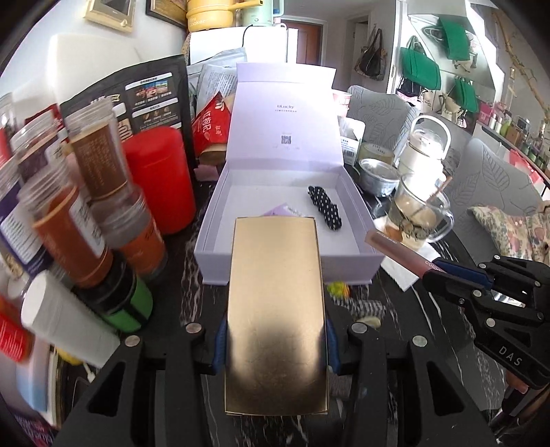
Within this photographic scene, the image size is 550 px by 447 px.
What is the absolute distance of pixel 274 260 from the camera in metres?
0.10

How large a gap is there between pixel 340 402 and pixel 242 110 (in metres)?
0.50

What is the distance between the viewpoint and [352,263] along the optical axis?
227 mm

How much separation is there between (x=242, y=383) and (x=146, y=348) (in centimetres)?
4.2

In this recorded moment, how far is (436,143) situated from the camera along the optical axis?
0.989 feet

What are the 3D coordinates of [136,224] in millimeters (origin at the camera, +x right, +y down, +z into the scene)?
(-154, -9, 202)

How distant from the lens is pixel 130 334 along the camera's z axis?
0.19 meters

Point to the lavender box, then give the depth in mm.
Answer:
[283,132], 377 mm

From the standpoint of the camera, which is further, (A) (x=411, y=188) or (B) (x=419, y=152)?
(B) (x=419, y=152)

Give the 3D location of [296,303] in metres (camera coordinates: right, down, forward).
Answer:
(0.010, 0.032, 0.091)

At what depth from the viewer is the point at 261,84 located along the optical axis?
1.300 ft

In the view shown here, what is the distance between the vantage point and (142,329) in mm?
199

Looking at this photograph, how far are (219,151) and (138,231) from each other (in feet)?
0.78

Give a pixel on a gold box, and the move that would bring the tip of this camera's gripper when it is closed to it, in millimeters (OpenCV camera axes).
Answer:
[275,309], offset (1, -1, -41)

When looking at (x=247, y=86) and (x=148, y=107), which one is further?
(x=247, y=86)

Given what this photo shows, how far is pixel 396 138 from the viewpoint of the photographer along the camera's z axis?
553 mm

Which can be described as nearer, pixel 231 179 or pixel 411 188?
pixel 411 188

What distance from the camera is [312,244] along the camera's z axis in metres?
0.11

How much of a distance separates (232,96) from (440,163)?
479mm
